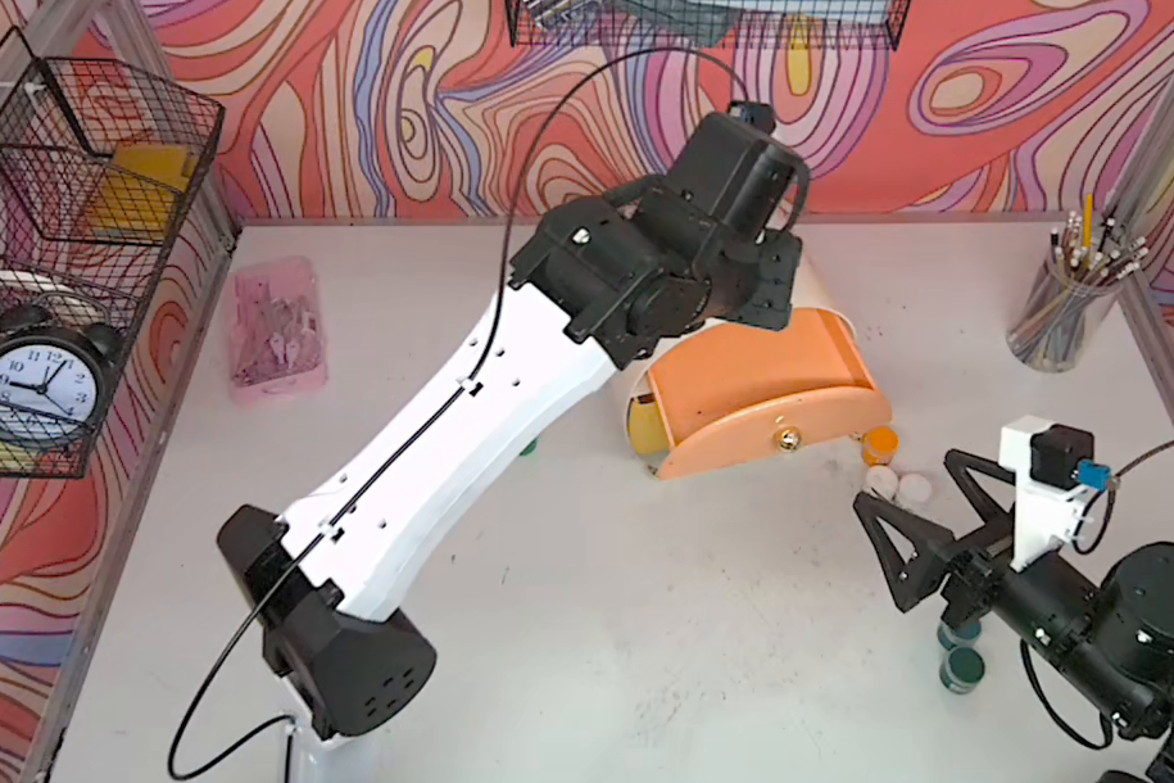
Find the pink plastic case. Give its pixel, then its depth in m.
(273, 334), 1.091 m
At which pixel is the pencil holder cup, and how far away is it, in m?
(1088, 257), 0.968 m
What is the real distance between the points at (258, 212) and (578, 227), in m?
0.895
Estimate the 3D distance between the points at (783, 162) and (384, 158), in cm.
78.0
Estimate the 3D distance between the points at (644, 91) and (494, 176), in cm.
22.8
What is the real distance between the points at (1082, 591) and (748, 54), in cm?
70.3
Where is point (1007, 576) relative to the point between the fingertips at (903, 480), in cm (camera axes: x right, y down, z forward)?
4.2, 4.6, -8.6
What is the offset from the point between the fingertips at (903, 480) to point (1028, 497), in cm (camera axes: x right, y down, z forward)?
4.7, -0.9, -10.5
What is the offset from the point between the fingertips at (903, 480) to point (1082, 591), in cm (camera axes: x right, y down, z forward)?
8.3, 5.1, -10.1
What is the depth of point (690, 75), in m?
1.113
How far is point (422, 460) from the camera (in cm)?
46.1
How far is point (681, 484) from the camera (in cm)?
98.1
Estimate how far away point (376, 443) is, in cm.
47.5
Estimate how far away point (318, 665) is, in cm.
43.1
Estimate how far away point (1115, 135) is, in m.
1.177
